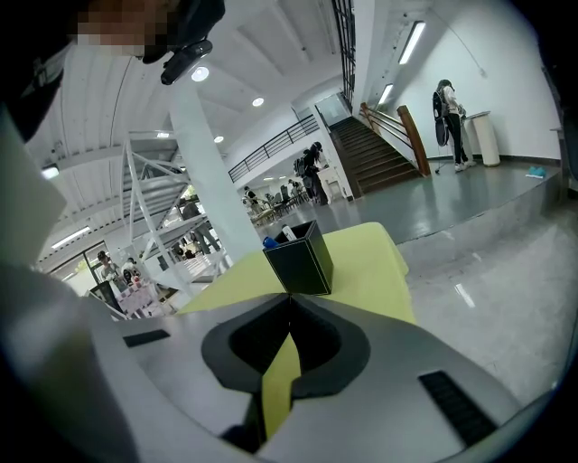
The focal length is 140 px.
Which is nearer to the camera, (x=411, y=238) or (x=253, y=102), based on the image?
(x=411, y=238)

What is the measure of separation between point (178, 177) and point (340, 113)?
687.8 cm

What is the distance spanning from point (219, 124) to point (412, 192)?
772.6cm

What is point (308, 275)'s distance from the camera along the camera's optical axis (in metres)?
0.223

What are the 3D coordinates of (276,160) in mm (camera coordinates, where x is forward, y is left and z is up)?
(6113, 640, 3101)

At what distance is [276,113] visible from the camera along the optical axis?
18.157 ft

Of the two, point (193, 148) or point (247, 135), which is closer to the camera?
point (193, 148)

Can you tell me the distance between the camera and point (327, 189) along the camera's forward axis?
304.1 cm

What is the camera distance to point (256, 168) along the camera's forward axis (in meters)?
6.323

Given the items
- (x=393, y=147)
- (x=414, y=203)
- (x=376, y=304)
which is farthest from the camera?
(x=393, y=147)

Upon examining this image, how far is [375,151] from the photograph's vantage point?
2778mm

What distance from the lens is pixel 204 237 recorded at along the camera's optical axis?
333.4 centimetres

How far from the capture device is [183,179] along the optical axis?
1.012 metres

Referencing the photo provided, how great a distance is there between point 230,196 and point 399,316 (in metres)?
1.238

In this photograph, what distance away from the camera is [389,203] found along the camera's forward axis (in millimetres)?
1522

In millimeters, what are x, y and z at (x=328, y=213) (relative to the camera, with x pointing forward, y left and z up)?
(2376, -677, 213)

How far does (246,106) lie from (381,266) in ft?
24.971
